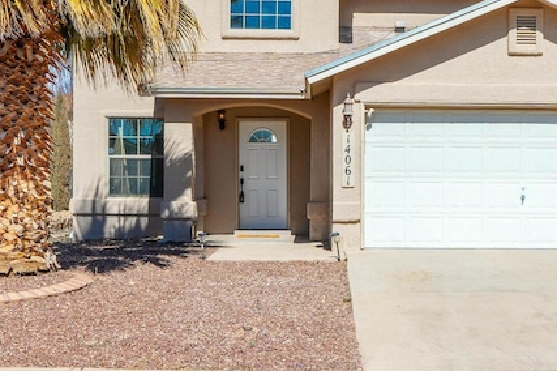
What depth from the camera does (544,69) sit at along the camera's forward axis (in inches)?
557

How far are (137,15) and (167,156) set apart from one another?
5.39 m

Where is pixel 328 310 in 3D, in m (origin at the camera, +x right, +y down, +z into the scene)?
(0.60, 1.49, 9.98)

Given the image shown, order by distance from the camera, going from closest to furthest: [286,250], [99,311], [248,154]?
[99,311] → [286,250] → [248,154]

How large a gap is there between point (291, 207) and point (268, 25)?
3.84 m

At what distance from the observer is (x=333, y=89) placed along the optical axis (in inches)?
565

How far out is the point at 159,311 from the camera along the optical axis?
9.74 metres

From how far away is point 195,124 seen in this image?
16609 millimetres

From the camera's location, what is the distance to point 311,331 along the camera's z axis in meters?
8.99

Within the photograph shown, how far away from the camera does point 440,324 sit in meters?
9.44

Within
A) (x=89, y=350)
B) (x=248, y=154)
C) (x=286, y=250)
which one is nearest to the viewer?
(x=89, y=350)

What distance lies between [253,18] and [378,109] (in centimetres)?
469

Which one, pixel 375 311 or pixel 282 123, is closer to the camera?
pixel 375 311

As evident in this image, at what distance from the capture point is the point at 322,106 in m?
16.1

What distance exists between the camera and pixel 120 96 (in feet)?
55.9

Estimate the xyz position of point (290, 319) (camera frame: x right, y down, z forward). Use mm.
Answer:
(137, 1515, 9470)

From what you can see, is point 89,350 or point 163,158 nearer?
point 89,350

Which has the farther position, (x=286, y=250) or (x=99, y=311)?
(x=286, y=250)

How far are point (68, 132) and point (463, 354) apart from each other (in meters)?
20.9

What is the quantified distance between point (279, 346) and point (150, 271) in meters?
4.42

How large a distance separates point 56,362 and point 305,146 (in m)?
10.1

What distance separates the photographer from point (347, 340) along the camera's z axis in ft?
28.6

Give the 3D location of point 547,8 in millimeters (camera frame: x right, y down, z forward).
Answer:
(4539, -2977, 14116)
